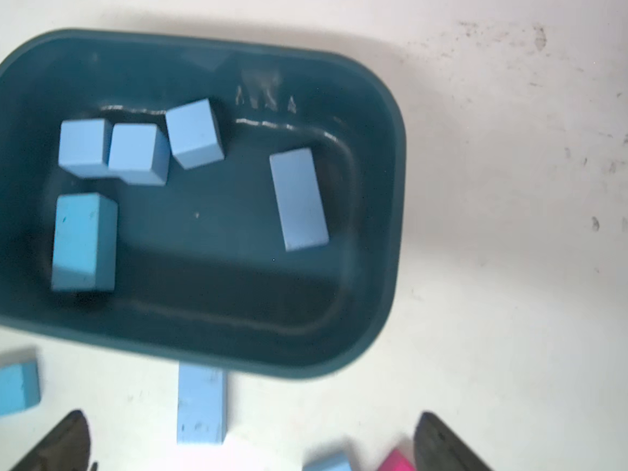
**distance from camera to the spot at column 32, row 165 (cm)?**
22.0 centimeters

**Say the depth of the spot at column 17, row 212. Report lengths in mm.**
211 millimeters

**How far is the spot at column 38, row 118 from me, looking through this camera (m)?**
0.219 meters

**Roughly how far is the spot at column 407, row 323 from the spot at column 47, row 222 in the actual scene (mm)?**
257 millimeters

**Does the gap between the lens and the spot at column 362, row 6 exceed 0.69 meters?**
no

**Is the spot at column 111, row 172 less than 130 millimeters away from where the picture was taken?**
no

